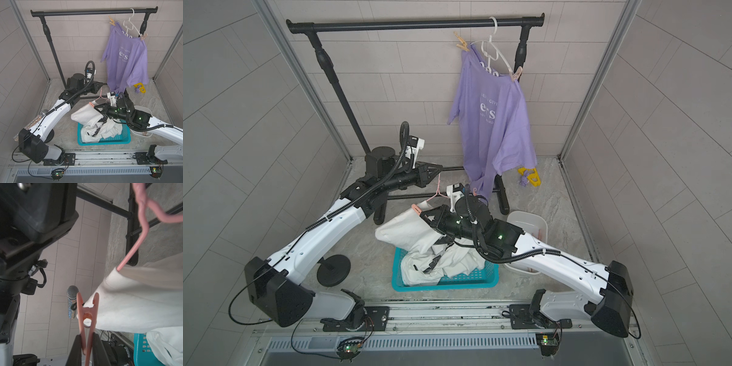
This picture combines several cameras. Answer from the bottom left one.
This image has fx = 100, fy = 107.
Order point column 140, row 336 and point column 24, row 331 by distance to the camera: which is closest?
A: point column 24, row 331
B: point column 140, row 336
B: point column 140, row 336
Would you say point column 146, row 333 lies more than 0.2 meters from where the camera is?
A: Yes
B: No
A: Yes
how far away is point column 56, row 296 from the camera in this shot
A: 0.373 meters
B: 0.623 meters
B: 0.623 meters
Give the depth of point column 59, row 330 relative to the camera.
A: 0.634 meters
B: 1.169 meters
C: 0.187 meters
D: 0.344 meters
A: 0.634 meters
